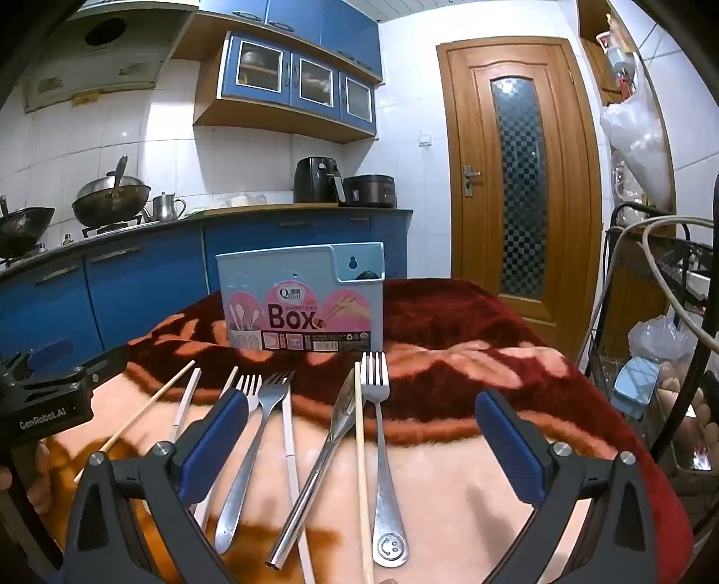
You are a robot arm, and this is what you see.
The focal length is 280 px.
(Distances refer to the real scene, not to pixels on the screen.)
Question: How far is the spot at pixel (344, 129) from the spot at pixel (430, 165)?
Answer: 56.2 cm

Question: How far is the spot at pixel (458, 494) from the spot at pixel (530, 295)?
Answer: 150.4 cm

Question: How far is the spot at pixel (167, 127) from the spot at pixel (256, 537)?
Answer: 148.4 cm

Question: Depth to the spot at pixel (458, 494), please.
Answer: 11.7 cm

Question: Does the spot at pixel (530, 295) sit beyond the 83 cm mark from the camera?
Answer: yes

Question: Is the spot at pixel (430, 165) nearer the camera than the spot at pixel (167, 127) is?
Answer: no

Question: what depth is the spot at pixel (256, 537) at
Answer: 9.4 cm

